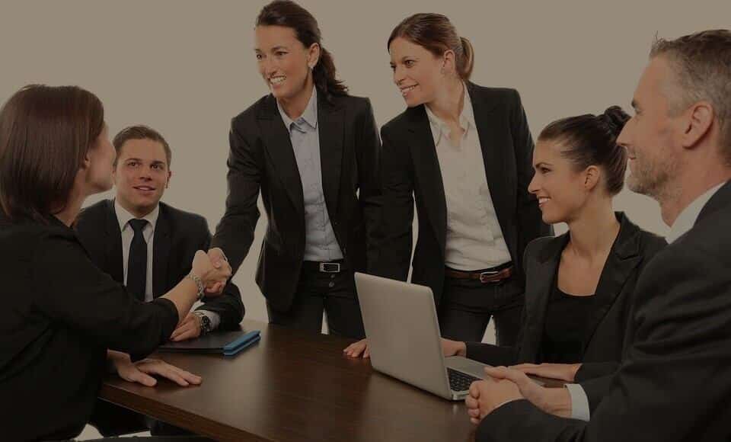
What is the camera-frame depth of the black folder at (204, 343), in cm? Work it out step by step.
Edge pixels: (160, 349), (258, 341)
Real size across the view ≈ 30.2 cm
Apparent size = √((258 - 160)² + (349 - 341)²) = 98 px
Focal length ≈ 930 px
Distance = focal length × real size / apparent size = 930 × 30.2 / 98 = 286.6 cm
